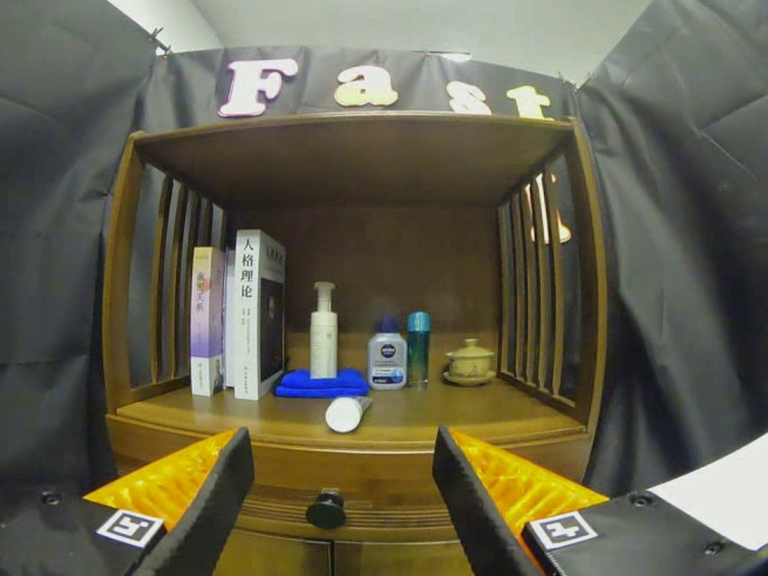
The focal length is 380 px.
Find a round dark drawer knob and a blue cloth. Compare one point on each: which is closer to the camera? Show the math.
Round dark drawer knob: at (327, 509), depth ≈ 30.4 cm
Blue cloth: at (296, 386), depth ≈ 53.2 cm
Compare the depths: 30.4 < 53.2
Closer to the camera: round dark drawer knob
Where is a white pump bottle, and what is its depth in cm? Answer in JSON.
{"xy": [323, 318], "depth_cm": 60.7}
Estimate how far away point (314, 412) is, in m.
0.457
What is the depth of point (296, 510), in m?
0.328
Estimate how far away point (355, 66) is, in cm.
137.2
